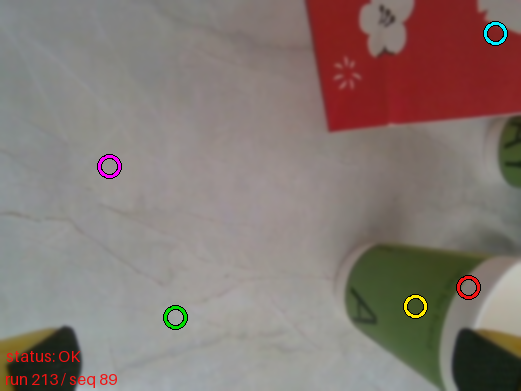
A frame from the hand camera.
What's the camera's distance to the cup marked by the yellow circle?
19.9 centimeters from the camera.
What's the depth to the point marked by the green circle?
Its depth is about 21.5 centimeters.
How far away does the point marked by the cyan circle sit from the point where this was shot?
Estimated at 14.7 centimeters.
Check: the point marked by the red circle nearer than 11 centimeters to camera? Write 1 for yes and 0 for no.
0
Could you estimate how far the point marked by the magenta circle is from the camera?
Approximately 19.4 centimeters.
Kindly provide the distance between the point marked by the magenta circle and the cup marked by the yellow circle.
Best guess: 17.4 centimeters.
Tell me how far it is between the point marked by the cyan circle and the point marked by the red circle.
roughly 11.0 centimeters
